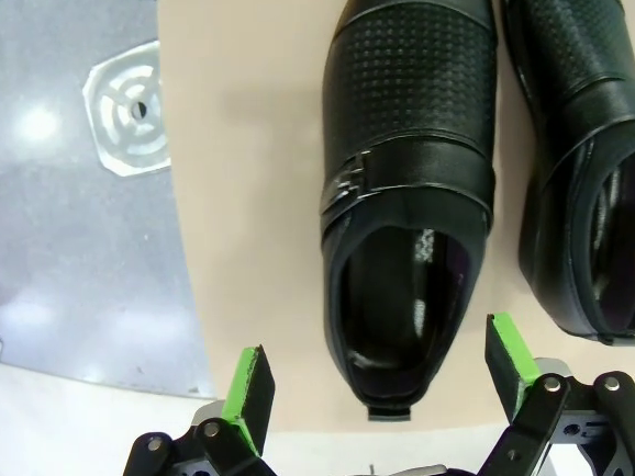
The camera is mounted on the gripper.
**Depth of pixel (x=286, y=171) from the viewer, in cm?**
About 24.6 cm

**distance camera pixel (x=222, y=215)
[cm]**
About 25.9 cm

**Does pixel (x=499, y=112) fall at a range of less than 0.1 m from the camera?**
No

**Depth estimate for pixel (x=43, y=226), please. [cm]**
About 131.3 cm

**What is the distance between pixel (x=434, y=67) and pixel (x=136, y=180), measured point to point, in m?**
About 1.237 m

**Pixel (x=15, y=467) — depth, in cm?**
About 211.1 cm

